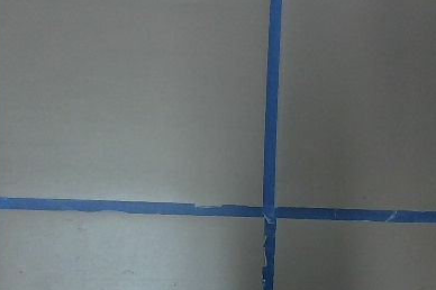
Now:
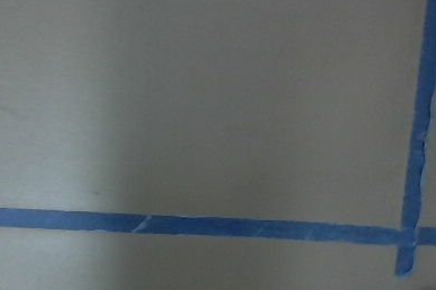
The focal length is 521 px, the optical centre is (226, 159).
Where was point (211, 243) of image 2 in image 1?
[434, 227]
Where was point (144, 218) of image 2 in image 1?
[392, 212]
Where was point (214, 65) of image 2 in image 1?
[435, 119]
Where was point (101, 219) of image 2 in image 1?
[366, 214]
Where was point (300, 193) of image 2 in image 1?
out of view
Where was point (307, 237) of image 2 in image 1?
out of view
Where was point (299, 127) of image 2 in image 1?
out of view
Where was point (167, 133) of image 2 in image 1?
[407, 159]
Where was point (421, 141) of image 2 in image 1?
out of view
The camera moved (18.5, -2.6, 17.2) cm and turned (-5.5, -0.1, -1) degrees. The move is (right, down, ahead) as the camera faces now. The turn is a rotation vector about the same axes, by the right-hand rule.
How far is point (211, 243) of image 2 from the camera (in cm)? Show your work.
Match in image 1: (434, 227)
Lens distortion: small
Corrected for the turn = (434, 227) rotated by (5.5, 0.1, 1) degrees = (433, 180)
Shift in x = 433 - 211 = 222 px
Pixels from centre = 433 - 226 = 207 px
Depth = (focal length * move right - pixels from centre * move ahead) / shift = (521 * 18.5 - 207 * 17.2) / 222 = (9638.5 - 3560.4) / 222 = 6078.1 / 222 = 27.4 cm
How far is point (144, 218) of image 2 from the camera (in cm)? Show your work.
Match in image 1: (392, 212)
Lens distortion: small
Corrected for the turn = (392, 212) rotated by (5.5, 0.1, 1) degrees = (392, 165)
Shift in x = 392 - 144 = 248 px
Pixels from centre = 392 - 226 = 166 px
Depth = (focal length * move right - pixels from centre * move ahead) / shift = (521 * 18.5 - 166 * 17.2) / 248 = (9638.5 - 2855.2) / 248 = 6783.3 / 248 = 27.4 cm
